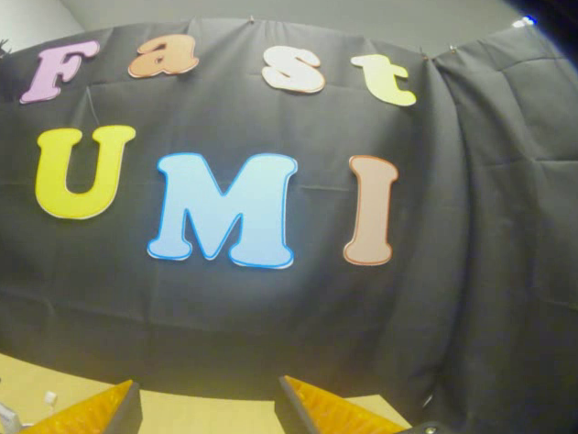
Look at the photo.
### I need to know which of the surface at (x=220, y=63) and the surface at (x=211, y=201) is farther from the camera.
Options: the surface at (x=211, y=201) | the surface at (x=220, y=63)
the surface at (x=220, y=63)

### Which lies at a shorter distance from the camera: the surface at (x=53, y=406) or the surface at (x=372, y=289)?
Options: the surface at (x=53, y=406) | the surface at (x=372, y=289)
the surface at (x=53, y=406)

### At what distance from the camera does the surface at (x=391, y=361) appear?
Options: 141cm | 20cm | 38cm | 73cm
73cm

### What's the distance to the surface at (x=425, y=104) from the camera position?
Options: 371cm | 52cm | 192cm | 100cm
100cm

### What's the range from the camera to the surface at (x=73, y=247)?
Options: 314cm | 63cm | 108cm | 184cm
63cm

